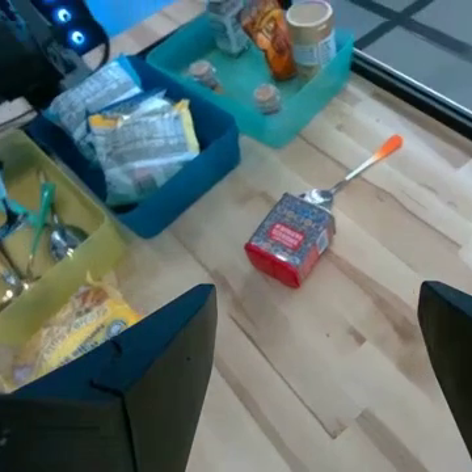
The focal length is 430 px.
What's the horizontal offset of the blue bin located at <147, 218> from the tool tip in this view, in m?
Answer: Something like 0.172 meters left.
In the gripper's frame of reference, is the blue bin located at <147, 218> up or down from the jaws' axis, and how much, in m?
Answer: The TCP, moving up or down in the gripper's frame to center on the blue bin located at <147, 218>, needs to go 0.102 meters down.
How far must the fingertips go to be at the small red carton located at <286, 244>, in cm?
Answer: The fingertips are 33.3 centimeters from the small red carton located at <286, 244>.
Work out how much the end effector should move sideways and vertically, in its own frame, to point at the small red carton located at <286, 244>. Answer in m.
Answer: The sideways and vertical offset from the gripper's axis to the small red carton located at <286, 244> is 0.011 meters left and 0.111 meters down.
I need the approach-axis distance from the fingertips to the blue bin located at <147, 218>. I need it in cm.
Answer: 37.1 centimeters forward.
